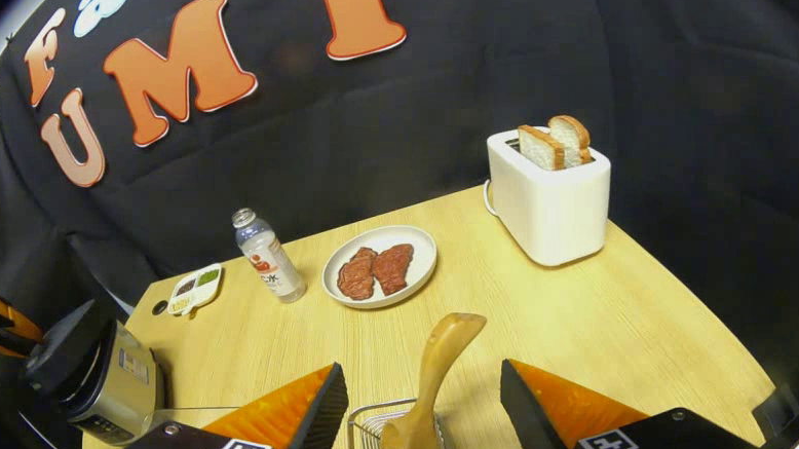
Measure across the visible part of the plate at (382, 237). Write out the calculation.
Actual size ≈ 20.9 cm
Edge pixels: (324, 286), (437, 248)
Apparent size = √((437 − 324)² + (286 − 248)²) = 119 px
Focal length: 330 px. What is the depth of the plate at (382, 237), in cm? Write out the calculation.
Depth = focal length × actual size ÷ apparent size = 330 × 20.9 ÷ 119 = 58.0 cm
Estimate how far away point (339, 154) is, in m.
0.708
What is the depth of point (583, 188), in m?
0.369
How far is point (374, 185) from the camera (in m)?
0.760
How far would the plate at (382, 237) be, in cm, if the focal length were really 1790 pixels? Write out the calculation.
Depth = focal length × actual size ÷ apparent size = 1790 × 20.9 ÷ 119 = 314.4 cm
